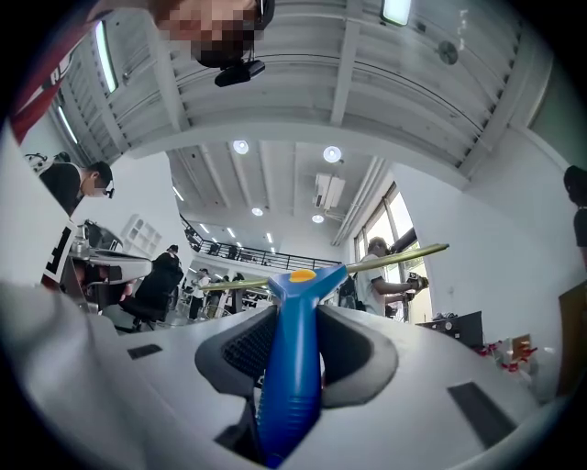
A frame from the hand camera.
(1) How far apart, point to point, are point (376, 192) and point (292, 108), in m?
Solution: 4.01 meters.
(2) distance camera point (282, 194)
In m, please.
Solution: 7.06 meters.
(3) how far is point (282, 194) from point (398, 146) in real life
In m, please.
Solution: 6.34 meters.
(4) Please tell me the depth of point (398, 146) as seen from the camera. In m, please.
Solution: 1.13 meters.
